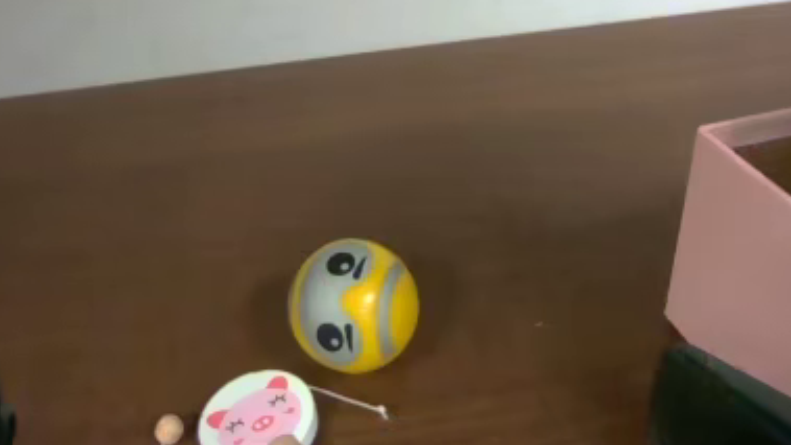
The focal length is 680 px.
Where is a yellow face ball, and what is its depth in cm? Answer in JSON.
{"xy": [355, 289], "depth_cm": 28.1}
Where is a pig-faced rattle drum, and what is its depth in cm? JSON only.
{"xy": [257, 423], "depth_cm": 28.1}
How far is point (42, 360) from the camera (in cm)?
34.3
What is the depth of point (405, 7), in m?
0.619
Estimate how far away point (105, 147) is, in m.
0.538
